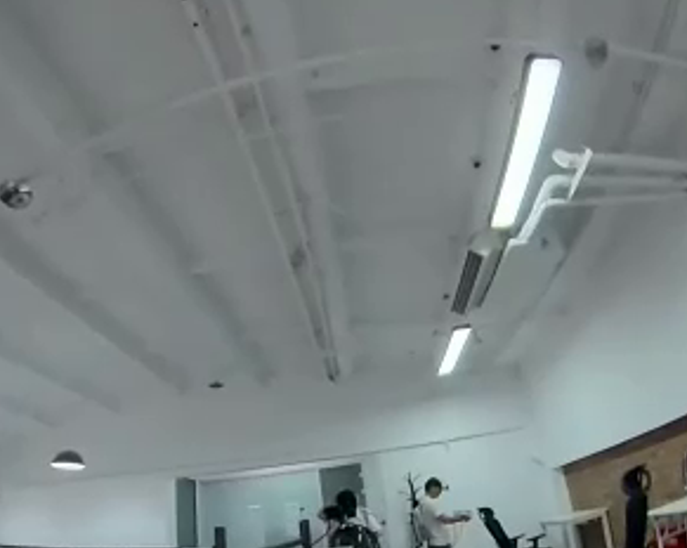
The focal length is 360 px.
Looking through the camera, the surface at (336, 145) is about 251 centimeters away.
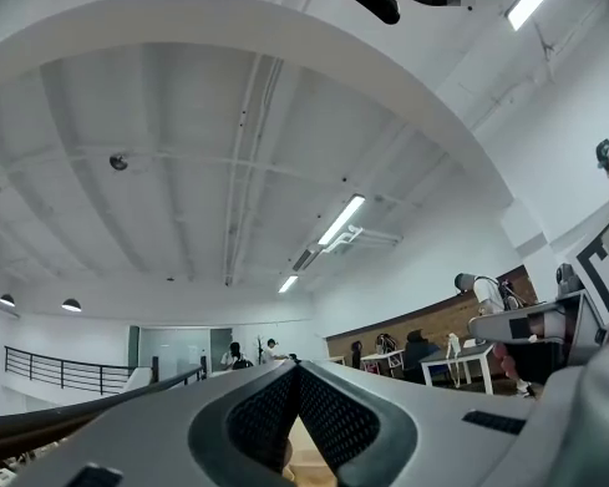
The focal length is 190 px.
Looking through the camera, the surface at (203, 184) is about 255 centimeters away.
